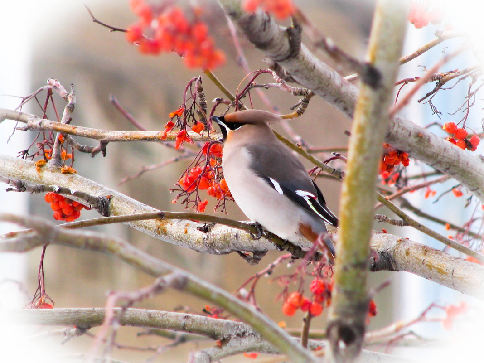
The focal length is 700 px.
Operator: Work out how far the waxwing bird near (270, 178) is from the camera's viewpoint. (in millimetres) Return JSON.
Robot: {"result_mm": 642}
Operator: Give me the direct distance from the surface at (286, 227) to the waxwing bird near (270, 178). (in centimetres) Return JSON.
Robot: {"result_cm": 5.6}
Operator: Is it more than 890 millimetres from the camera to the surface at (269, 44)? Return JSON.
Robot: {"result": false}
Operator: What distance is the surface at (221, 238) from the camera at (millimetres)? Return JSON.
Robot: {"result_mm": 563}
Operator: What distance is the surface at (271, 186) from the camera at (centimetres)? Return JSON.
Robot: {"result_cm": 63.9}
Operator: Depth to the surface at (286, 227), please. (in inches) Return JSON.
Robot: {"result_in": 24.0}
